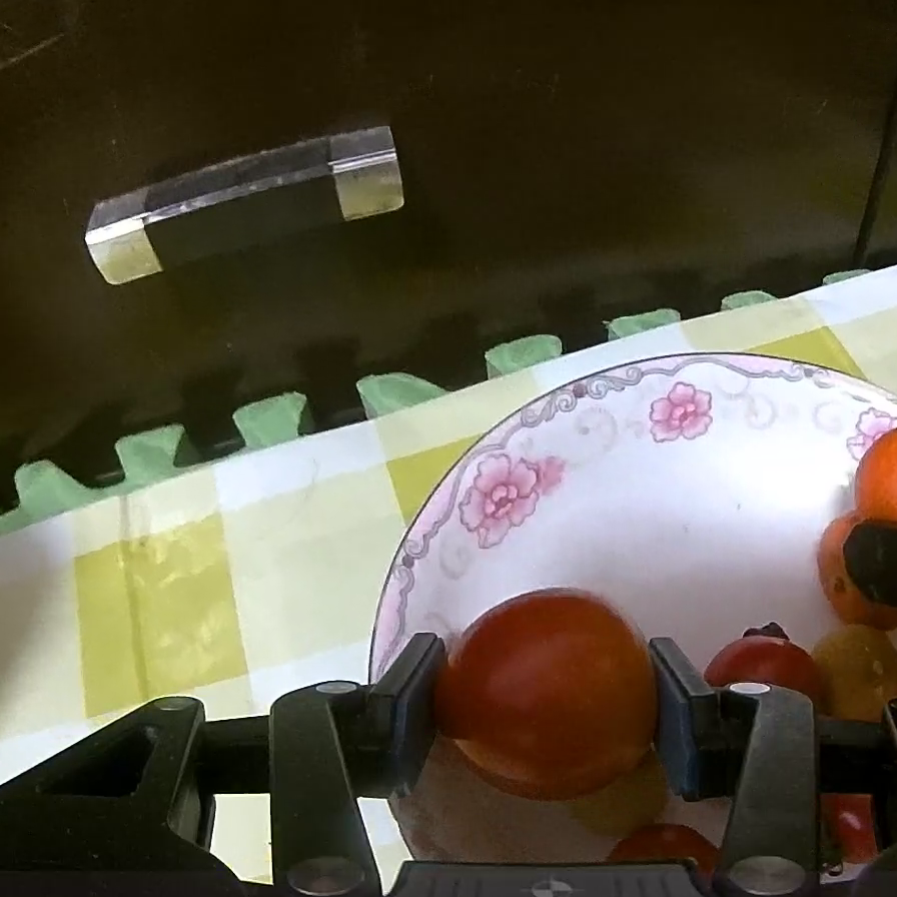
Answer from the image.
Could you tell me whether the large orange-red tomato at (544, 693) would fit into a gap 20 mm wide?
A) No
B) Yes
A) No

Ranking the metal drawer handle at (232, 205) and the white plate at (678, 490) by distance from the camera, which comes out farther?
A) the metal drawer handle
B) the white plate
B) the white plate

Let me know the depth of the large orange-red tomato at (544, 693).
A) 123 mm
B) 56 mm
A) 123 mm

